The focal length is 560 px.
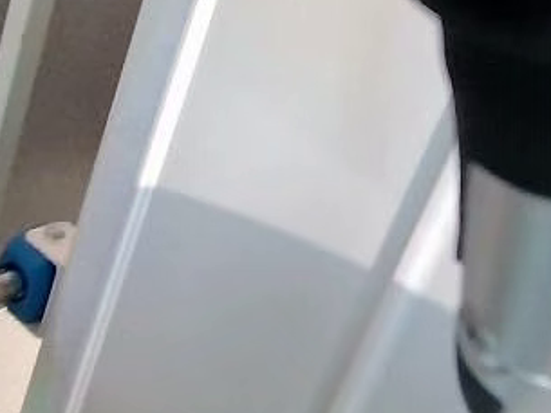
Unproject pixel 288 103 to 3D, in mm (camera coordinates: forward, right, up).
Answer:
(255, 6, 47)

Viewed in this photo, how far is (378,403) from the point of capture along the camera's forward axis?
0.257 meters

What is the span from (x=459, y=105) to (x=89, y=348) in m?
0.296

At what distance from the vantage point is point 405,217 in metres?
0.242

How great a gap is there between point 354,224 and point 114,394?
0.555 ft

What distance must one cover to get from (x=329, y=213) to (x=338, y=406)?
88 mm

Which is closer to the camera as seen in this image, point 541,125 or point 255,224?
point 541,125

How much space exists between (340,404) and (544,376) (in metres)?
0.195

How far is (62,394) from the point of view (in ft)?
1.105

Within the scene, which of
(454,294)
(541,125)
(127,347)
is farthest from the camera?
(127,347)

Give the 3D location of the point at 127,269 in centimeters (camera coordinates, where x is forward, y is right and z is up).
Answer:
(30.4, -7.9, -3.3)

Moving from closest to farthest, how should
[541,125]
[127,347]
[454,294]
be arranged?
[541,125]
[454,294]
[127,347]

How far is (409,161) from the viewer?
0.781ft

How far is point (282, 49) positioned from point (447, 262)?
0.118 meters

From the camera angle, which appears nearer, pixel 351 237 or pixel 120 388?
pixel 351 237

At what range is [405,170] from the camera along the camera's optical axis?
0.785 feet

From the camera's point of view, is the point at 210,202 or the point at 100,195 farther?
the point at 100,195

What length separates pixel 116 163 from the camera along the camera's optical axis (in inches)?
13.30

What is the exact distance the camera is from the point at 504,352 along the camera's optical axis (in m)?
0.082

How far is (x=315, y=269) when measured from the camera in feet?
0.857

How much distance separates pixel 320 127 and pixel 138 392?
175mm

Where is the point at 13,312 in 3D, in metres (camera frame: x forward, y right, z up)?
(0.432, -0.196, -0.079)

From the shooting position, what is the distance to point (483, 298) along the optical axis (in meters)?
0.080
